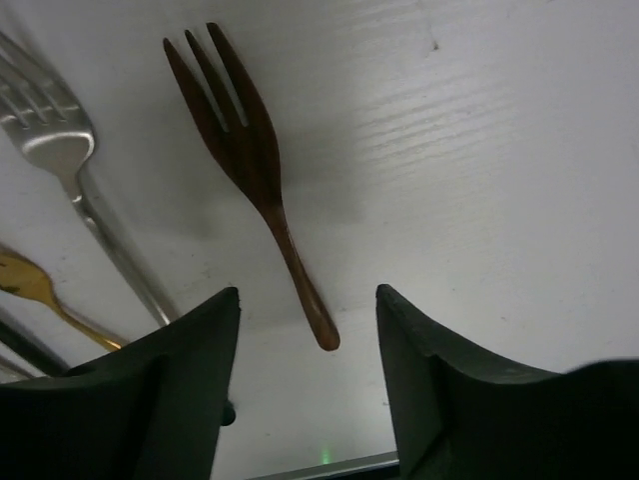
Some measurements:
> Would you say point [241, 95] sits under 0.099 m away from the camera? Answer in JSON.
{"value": false}
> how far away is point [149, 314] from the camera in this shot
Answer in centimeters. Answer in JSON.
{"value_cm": 19.1}
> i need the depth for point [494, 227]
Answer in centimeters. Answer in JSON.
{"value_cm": 17.8}
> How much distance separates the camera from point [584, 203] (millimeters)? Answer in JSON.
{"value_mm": 174}
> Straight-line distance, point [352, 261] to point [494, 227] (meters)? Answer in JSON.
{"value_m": 0.066}
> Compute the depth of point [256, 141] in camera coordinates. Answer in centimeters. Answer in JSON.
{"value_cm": 13.6}
